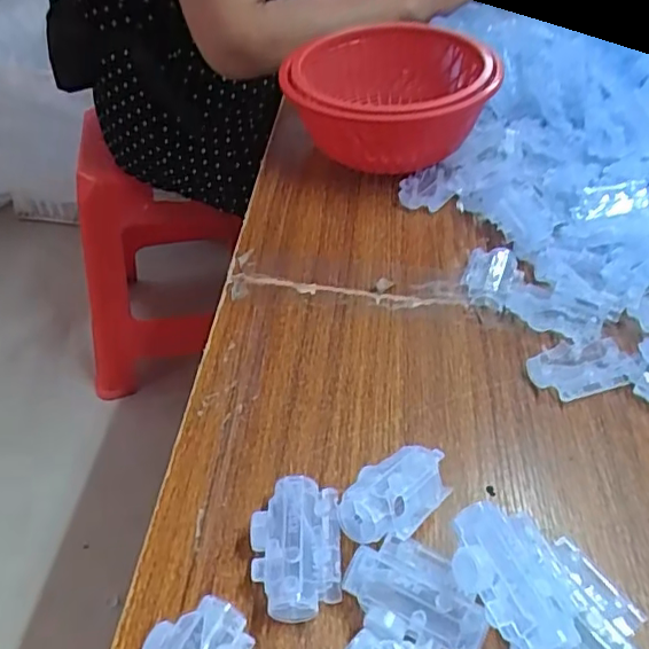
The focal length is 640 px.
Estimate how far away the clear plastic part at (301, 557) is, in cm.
33.0
